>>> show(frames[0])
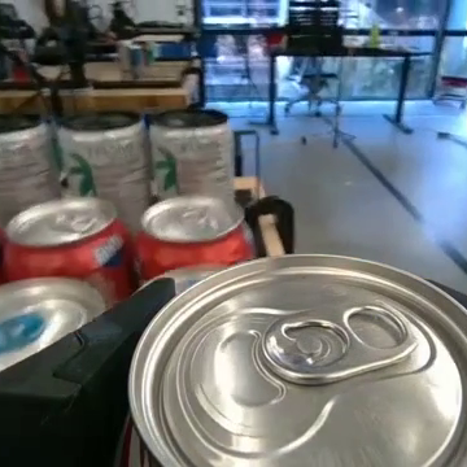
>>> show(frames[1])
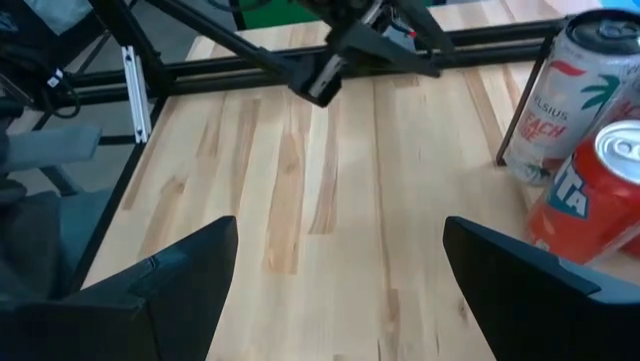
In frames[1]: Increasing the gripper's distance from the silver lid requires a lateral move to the left.
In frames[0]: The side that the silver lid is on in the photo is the right.
